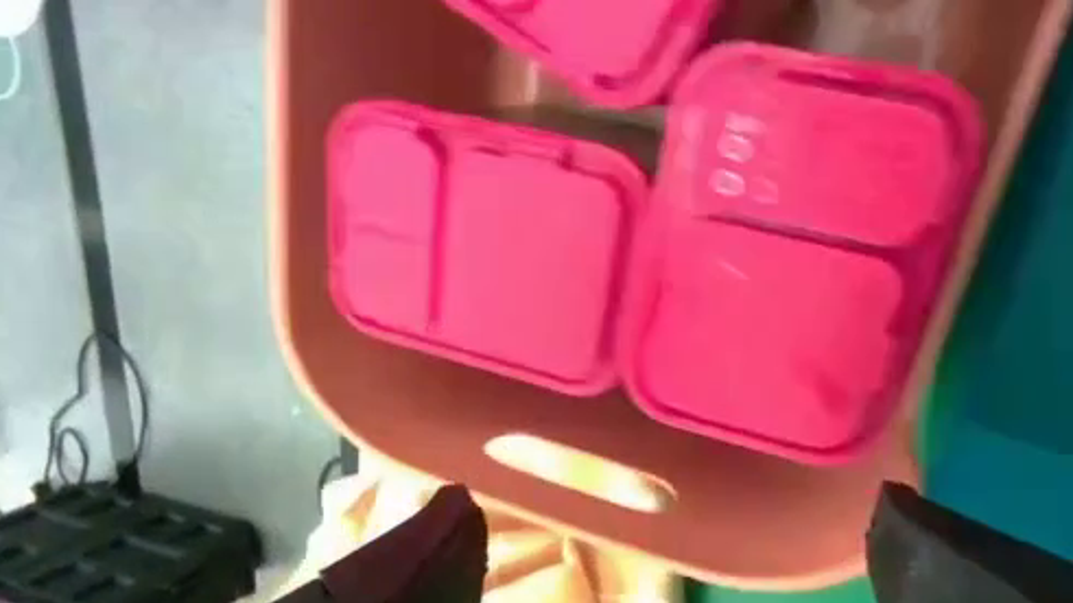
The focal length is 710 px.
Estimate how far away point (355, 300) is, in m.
0.142
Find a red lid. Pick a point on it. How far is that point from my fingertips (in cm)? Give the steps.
Where the fingertips would meet: at (675, 523), depth ≈ 11.0 cm
Red lid: at (484, 208), depth ≈ 12.6 cm
Ahead = object depth − fingertip depth = 12.6 − 11.0 = 1.6 cm
Right of the fingertips ≈ -3.2 cm
Down from the fingertips ≈ -5.3 cm
Total distance = √(ahead² + right² + down²) = √(1.6² + (-3.2)² + (-5.3)²) = 6.4 cm
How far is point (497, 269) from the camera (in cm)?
12.9
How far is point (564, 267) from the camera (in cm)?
12.5
